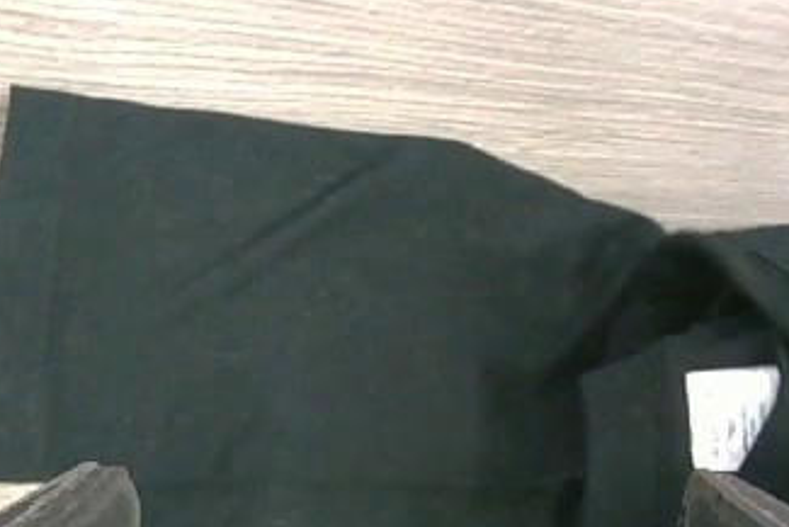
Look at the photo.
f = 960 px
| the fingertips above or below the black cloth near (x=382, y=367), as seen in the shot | below |
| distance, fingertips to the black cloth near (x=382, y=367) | 0.182 m |
